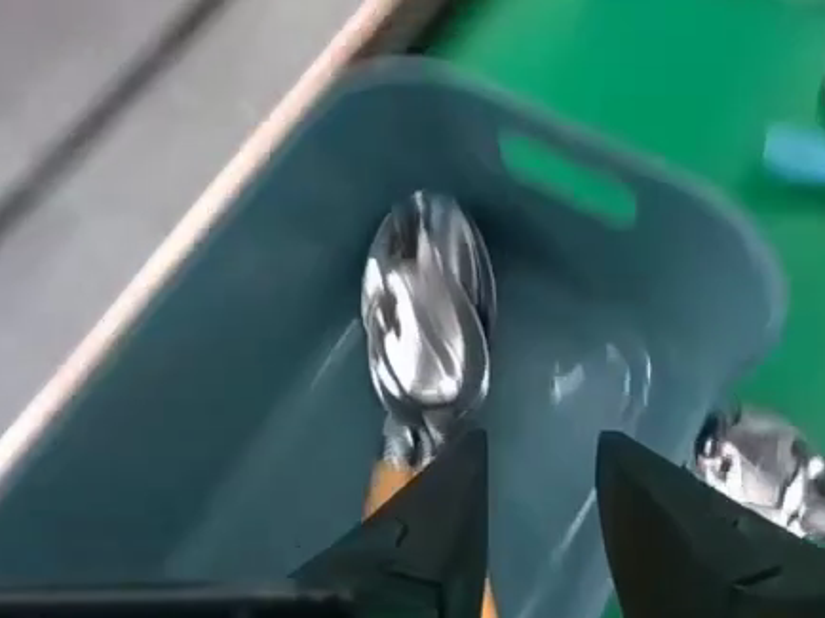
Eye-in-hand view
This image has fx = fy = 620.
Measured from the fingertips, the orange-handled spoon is 11.1cm away.
